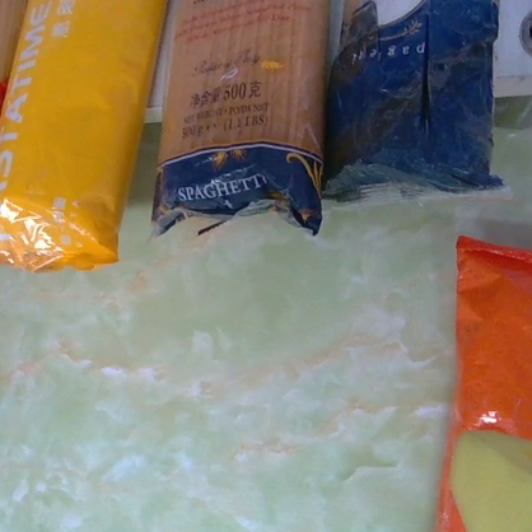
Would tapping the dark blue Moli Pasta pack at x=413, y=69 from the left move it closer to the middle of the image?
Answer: no
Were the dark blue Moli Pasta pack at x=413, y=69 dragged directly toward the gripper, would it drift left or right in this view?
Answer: left
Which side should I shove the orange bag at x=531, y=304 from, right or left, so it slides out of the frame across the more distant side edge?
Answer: right
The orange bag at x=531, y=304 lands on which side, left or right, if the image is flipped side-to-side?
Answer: left
